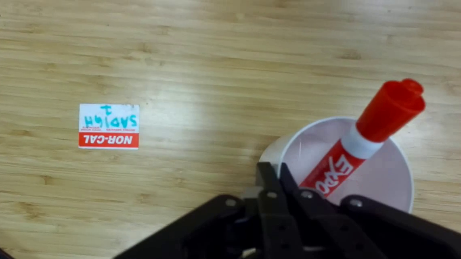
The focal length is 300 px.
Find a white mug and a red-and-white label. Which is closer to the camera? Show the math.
White mug: pixel (387, 175), depth ≈ 18.8 cm
Red-and-white label: pixel (109, 126), depth ≈ 25.2 cm
Comparison: 18.8 < 25.2
Closer to the camera: white mug
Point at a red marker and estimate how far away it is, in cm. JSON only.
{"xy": [335, 167], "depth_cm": 15.8}
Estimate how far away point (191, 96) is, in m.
0.254
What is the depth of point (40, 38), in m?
0.251
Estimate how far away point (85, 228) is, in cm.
25.1
